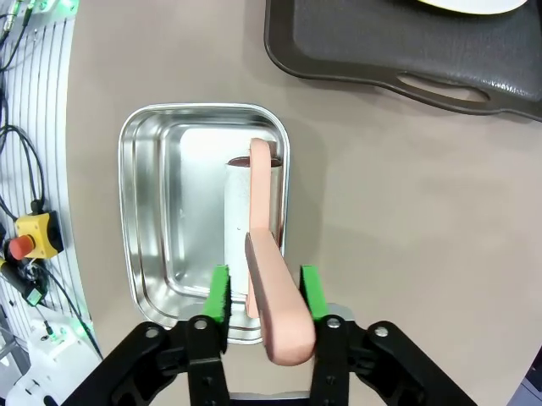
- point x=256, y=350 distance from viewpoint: 302mm
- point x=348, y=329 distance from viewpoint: 100mm
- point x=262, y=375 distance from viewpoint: 310mm
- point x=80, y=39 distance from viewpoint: 246mm
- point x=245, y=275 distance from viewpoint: 225mm
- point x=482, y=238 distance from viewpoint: 242mm
